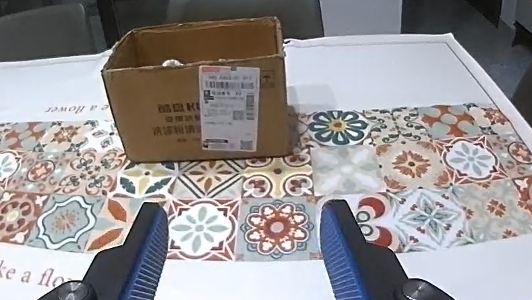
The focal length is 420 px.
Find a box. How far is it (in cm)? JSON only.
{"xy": [167, 110], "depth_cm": 52.7}
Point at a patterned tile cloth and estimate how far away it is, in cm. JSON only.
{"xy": [429, 178], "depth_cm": 49.3}
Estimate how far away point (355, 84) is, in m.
0.711
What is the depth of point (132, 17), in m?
3.292
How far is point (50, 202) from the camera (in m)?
0.521
